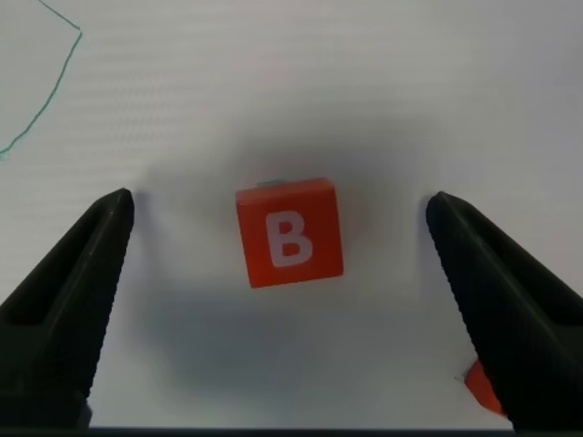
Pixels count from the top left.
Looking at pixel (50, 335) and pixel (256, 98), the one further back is pixel (256, 98).
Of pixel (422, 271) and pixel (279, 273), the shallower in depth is pixel (279, 273).
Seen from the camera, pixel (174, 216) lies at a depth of 0.130 m.
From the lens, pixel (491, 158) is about 0.134 m away.
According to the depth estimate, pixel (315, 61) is 0.120 m from the camera.
